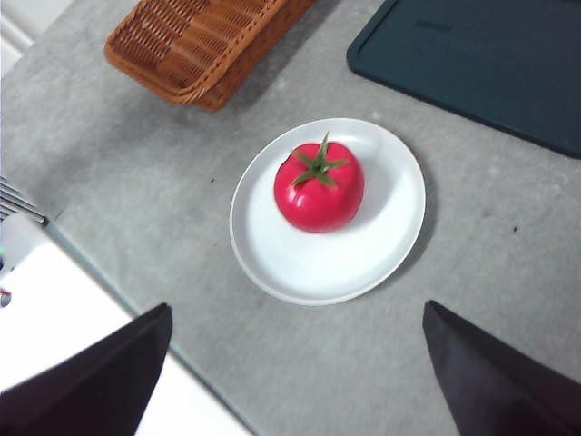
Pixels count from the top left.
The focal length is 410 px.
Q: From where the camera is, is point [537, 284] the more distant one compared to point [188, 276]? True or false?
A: false
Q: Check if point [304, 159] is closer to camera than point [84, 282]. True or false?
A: true
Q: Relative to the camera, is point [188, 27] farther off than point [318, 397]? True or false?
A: true
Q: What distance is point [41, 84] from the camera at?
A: 25.0 inches
